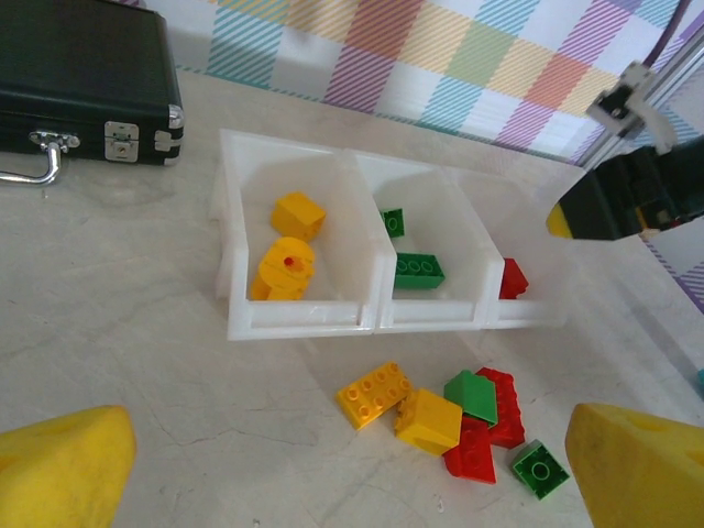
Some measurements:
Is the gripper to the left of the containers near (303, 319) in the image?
No
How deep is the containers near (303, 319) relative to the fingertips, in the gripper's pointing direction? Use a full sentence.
Measured along the approach axis, the fingertips are short of the containers near (303, 319) by 21.2 cm.
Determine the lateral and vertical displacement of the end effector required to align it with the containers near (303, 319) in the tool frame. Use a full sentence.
The sideways and vertical offset from the gripper's axis to the containers near (303, 319) is 3.3 cm to the left and 11.0 cm down.
